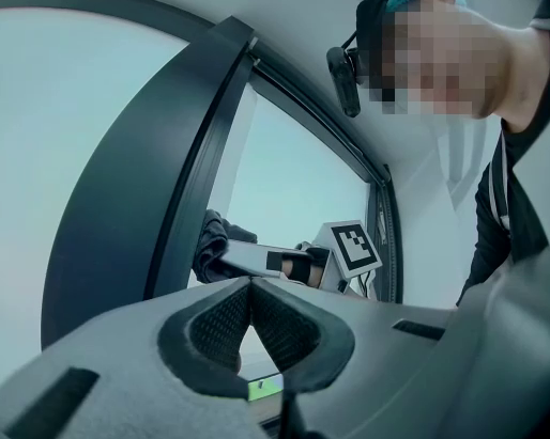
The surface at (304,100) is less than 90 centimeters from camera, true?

yes

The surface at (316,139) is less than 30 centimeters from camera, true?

no

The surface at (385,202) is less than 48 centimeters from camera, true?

no

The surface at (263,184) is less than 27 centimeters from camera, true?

no

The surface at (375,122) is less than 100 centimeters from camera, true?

yes

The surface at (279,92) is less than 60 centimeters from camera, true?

yes

